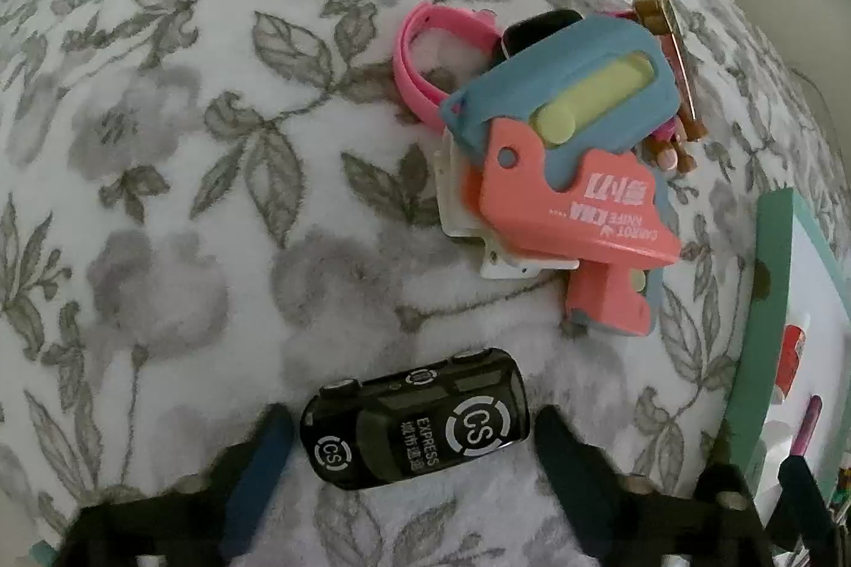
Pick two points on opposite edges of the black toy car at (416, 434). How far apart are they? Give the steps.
Physical span ≈ 3.2 cm
Edges: (403, 371), (426, 475)
Span in pixels = √((426 - 403)² + (475 - 371)²) = 107 px
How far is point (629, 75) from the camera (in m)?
0.075
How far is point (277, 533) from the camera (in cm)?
11.4
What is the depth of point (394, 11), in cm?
12.3
